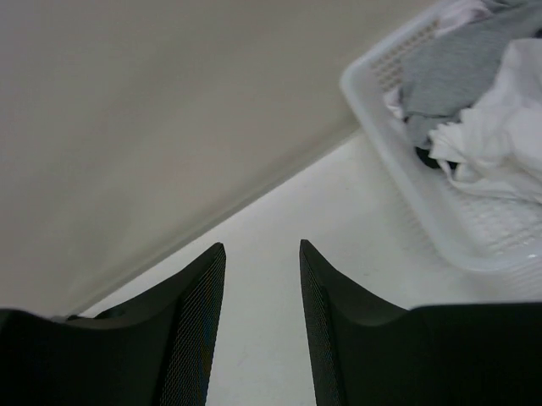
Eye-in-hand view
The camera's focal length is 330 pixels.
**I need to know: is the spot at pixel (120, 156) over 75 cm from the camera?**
No.

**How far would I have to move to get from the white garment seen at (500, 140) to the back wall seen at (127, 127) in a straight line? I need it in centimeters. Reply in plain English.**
Roughly 47.2 cm.

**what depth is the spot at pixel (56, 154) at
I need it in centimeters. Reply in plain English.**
Estimated at 49.3 cm.

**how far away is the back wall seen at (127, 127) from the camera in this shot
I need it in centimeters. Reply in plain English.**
About 48.4 cm.

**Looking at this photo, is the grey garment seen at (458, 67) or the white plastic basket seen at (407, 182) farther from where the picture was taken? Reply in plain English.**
The grey garment is deeper.

